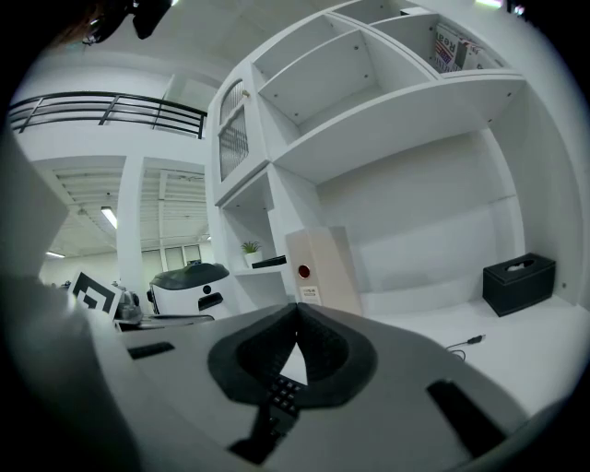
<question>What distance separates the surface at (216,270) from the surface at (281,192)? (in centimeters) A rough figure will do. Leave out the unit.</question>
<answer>81</answer>
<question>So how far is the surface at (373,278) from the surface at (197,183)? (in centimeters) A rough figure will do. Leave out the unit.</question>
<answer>291</answer>
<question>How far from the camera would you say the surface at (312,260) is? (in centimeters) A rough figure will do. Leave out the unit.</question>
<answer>25</answer>
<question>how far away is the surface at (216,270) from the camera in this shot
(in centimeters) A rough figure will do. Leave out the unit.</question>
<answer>85</answer>
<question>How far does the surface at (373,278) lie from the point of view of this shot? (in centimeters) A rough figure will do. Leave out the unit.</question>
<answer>46</answer>
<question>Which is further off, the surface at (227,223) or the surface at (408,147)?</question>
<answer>surface at (227,223)</answer>
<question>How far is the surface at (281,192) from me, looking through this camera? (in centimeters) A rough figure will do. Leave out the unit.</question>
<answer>32</answer>
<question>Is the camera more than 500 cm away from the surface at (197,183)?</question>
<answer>No.</answer>
